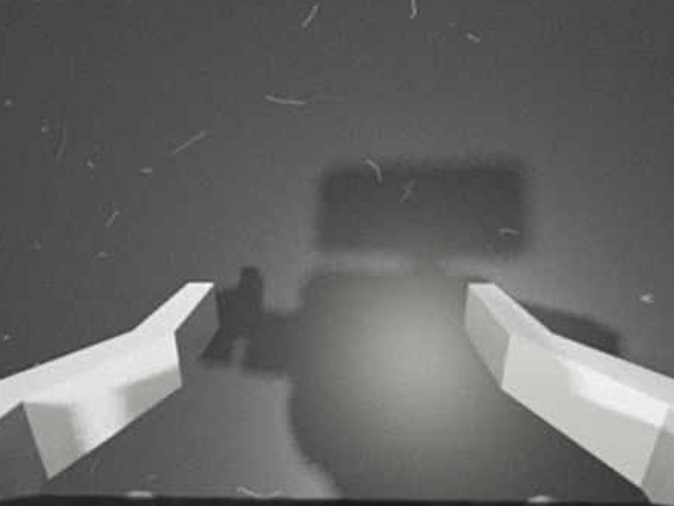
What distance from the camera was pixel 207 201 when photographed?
0.530ft

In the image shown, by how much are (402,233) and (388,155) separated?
0.115 ft

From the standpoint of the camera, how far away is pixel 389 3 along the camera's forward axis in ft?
0.527

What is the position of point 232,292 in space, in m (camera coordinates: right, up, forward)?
(-0.045, -0.017, 0.148)

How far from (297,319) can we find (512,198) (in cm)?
9.5

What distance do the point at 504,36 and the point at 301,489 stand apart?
0.196m

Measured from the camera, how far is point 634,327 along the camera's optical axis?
0.363 feet

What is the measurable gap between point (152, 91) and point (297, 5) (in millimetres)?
92

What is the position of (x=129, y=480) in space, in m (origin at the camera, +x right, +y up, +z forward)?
(-0.083, -0.091, 0.141)

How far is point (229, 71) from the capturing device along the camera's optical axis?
176 millimetres

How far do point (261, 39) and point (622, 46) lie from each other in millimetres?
161

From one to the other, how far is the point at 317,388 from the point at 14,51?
0.988ft

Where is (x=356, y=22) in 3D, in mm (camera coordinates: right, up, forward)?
(9, 113, 163)

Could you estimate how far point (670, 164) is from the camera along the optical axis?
0.117m

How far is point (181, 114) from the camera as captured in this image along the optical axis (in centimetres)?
17.8

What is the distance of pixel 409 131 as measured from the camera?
5.67 inches

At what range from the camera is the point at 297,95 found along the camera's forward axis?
0.162 m

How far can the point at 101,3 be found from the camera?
21.6cm
